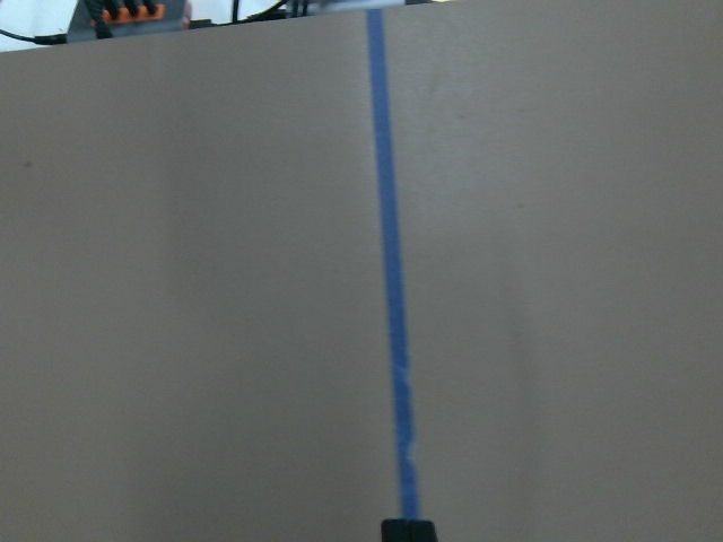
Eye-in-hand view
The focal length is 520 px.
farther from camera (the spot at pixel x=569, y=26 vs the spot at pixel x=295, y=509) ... spot at pixel x=569, y=26
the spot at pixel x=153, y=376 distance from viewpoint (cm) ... 29.0
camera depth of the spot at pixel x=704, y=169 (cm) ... 30.1
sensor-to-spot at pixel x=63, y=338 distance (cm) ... 29.5
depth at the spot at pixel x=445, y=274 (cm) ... 29.5
